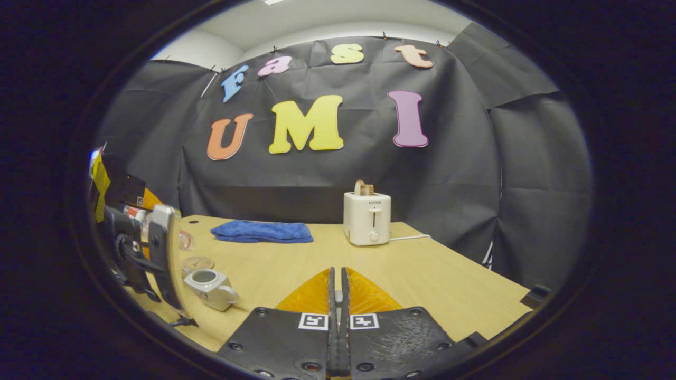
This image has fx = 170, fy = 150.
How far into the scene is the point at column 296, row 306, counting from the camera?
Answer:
Looks like 8.4 centimeters.
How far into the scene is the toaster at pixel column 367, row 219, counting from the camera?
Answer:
Looks like 49.3 centimeters.
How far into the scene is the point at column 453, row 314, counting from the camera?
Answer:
Looks like 16.0 centimeters.
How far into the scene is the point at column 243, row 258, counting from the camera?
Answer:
Looks like 38.8 centimeters.
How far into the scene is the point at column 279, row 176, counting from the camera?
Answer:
Looks like 75.9 centimeters.
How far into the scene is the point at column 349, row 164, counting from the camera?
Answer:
Looks like 71.2 centimeters.
